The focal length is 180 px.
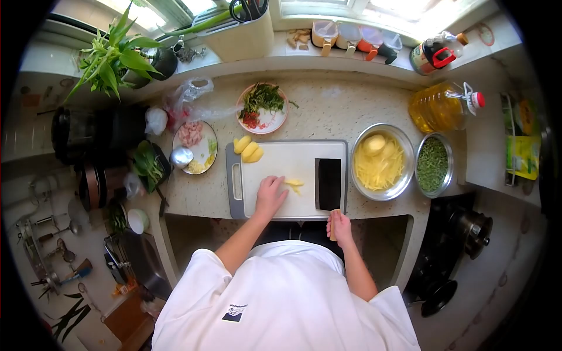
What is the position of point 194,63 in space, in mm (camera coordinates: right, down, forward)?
(-266, -353, 472)

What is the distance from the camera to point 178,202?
2.307 feet

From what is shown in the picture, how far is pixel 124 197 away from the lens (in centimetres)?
73.1

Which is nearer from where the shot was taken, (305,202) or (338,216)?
(338,216)

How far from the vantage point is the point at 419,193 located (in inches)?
23.00

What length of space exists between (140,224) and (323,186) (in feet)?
2.753

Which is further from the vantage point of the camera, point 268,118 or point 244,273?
point 268,118

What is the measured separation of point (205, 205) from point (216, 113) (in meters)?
0.366

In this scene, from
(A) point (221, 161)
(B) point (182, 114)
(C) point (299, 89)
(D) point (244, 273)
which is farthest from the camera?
(A) point (221, 161)

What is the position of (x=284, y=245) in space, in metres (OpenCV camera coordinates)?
(0.028, 0.243, 0.557)

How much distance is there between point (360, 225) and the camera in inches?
56.02

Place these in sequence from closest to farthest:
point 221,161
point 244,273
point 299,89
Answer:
point 244,273 → point 299,89 → point 221,161

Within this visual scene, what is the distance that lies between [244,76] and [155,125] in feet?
1.252

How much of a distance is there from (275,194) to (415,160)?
50.8cm

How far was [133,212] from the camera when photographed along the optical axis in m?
0.667

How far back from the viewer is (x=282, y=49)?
1.441 ft

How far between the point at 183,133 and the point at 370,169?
69.3 centimetres

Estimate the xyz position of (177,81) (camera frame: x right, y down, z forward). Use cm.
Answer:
(-37.4, -34.2, 54.7)

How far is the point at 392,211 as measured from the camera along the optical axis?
611 millimetres

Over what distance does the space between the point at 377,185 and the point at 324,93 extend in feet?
1.230

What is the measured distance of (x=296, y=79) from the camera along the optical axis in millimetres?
577

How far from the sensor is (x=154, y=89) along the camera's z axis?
1.882 feet

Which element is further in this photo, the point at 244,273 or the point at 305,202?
the point at 305,202
